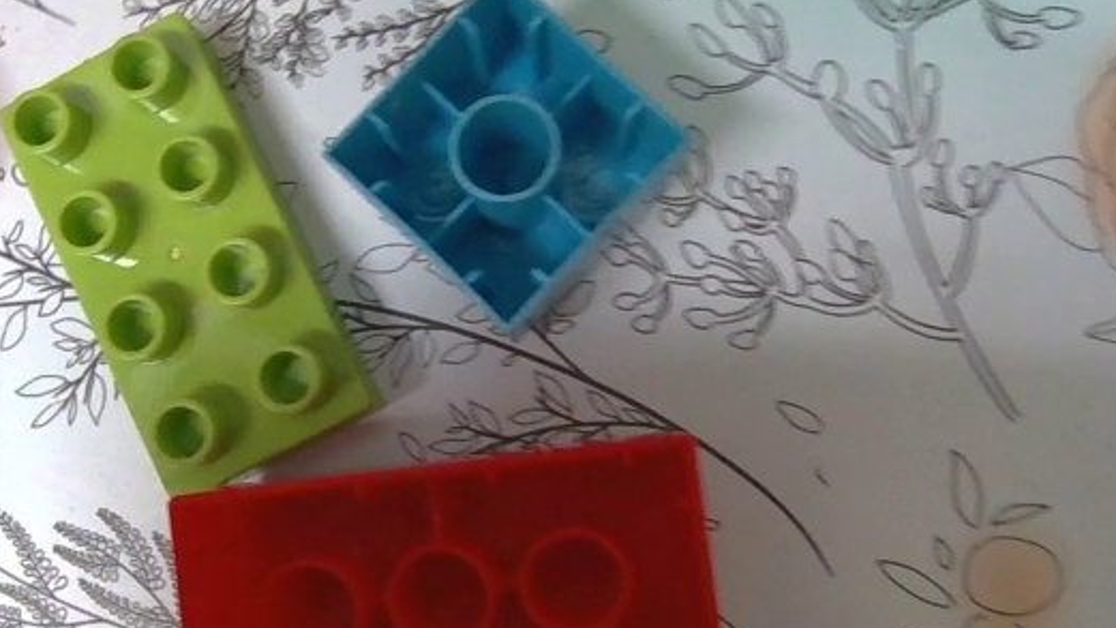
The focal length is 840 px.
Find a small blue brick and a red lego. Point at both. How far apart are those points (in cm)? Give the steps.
Small blue brick: at (508, 146), depth ~ 10.7 cm
Red lego: at (528, 590), depth ~ 9.8 cm
Difference across the image ~ 5.4 cm
Depth difference = 10.7 - 9.8 = 0.9 cm
Distance = sqrt(difference across the image**2 + depth difference**2) = sqrt(5.4**2 + 0.9**2) = 5.5 cm
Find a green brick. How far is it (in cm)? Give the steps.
Location: (236, 365)
Edge pixels: (86, 63), (278, 454)
Size in pixels = sqrt((278 - 86)**2 + (454 - 63)**2) = 436 px
Real size ~ 6.2 cm
Depth = focal length * real size / size in pixels = 840 * 6.2 / 436 = 11.9 cm
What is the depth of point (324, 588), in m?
0.102
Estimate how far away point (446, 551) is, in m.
0.099
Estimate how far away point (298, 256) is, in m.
0.116
